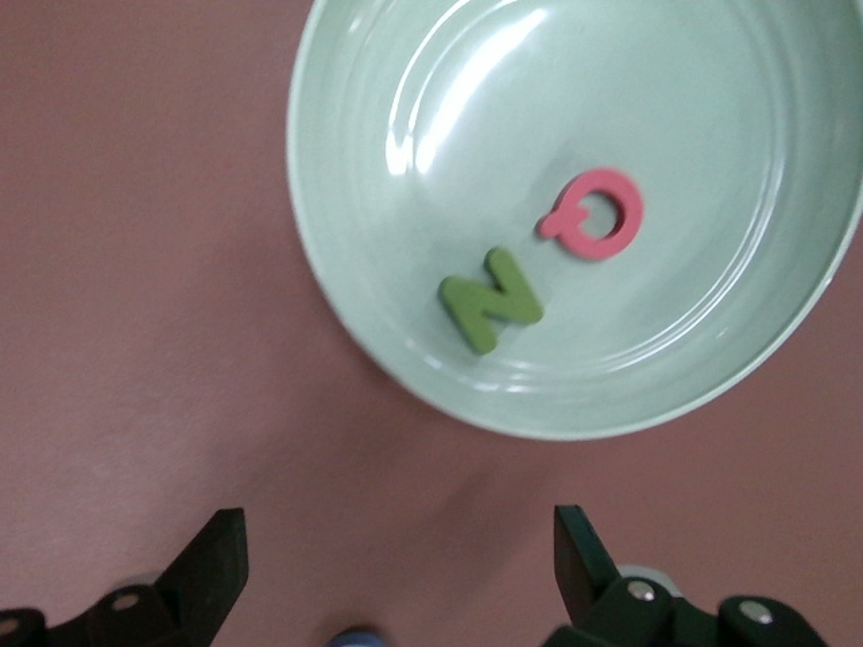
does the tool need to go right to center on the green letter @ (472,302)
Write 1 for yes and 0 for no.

1

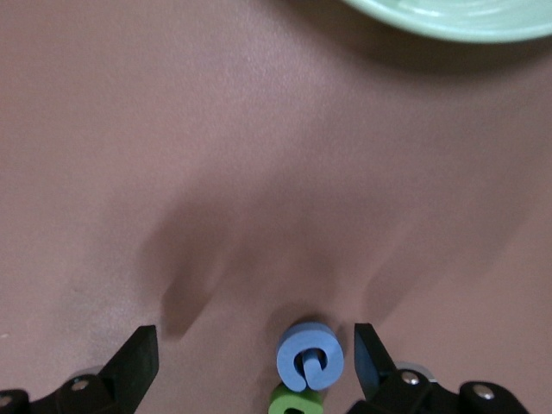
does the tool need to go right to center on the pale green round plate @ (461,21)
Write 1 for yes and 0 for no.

1

